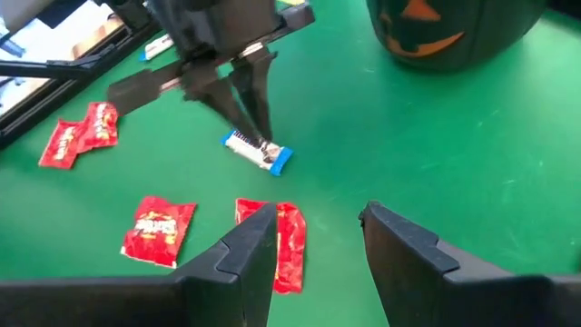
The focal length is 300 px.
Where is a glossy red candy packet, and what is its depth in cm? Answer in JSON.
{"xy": [152, 243], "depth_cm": 31.9}
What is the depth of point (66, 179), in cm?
43.1
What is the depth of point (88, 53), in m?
0.56
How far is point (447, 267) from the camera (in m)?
0.06
